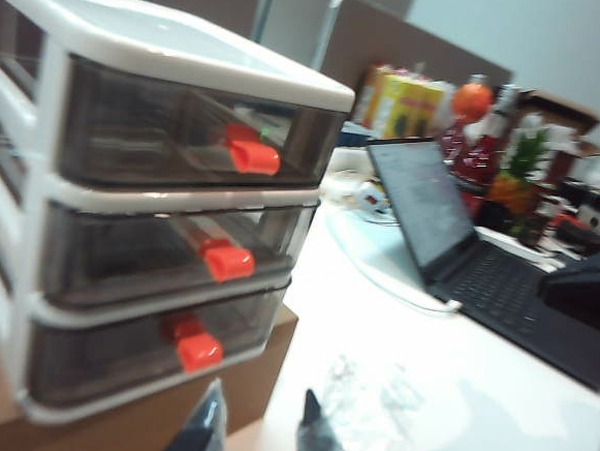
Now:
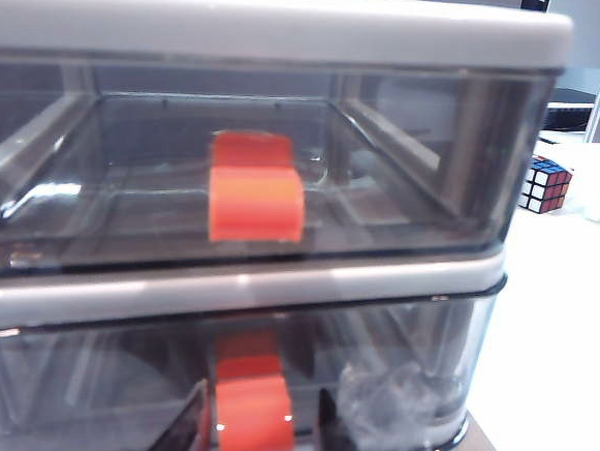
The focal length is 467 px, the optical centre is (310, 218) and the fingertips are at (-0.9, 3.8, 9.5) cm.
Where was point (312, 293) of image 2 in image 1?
[253, 202]
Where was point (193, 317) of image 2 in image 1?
[193, 213]
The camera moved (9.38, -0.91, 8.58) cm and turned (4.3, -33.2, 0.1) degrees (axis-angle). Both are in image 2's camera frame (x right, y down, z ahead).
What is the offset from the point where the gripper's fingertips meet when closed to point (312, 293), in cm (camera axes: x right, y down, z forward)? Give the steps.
Same point in image 1: (253, 202)
Lens distortion: small
With the camera's turn undone = (253, 202) rotated by (-4.3, 33.2, -0.1) degrees = (540, 238)
Disparity in x = 540 − 312 = 228 px
Pixels from centre = 540 − 310 = 230 px
Depth = (focal length × move right − pixels from centre × move ahead) ÷ disparity = (467 × 9.38 − 230 × 8.58) ÷ 228 = (4380.46 − 1973.4) ÷ 228 = 2407.06 ÷ 228 = 10.6 cm
Right of the camera = (x − centre x) × depth ÷ focal length = (312 − 310) × 10.6 ÷ 467 = 0.0 cm
Down from the camera = (y − centre y) × depth ÷ focal length = (293 − 218) × 10.6 ÷ 467 = 1.7 cm
From the fingertips = (right, down, depth) − fingertips = (0.0, 1.7, 10.6) − (-0.9, 3.8, 9.5) = (0.9, -2.1, 1.1) cm
Would the fingertips close on that exact spot? no
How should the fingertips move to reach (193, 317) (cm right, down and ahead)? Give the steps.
Same point in image 1: (193, 213)
Lens distortion: small
With the camera's turn undone = (193, 213) rotated by (-4.3, 33.2, -0.1) degrees = (472, 249)
Disparity in x = 472 − 193 = 279 px
Pixels from centre = 472 − 310 = 162 px
Depth = (focal length × move right − pixels from centre × move ahead) ÷ disparity = (467 × 9.38 − 162 × 8.58) ÷ 279 = (4380.46 − 1389.96) ÷ 279 = 2990.5 ÷ 279 = 10.7 cm
Right of the camera = (x − centre x) × depth ÷ focal length = (193 − 310) × 10.7 ÷ 467 = -2.7 cm
Down from the camera = (y − centre y) × depth ÷ focal length = (317 − 218) × 10.7 ÷ 467 = 2.3 cm
From the fingertips = (right, down, depth) − fingertips = (-2.7, 2.3, 10.7) − (-0.9, 3.8, 9.5) = (-1.8, -1.5, 1.2) cm
Would the fingertips close on that exact spot? no
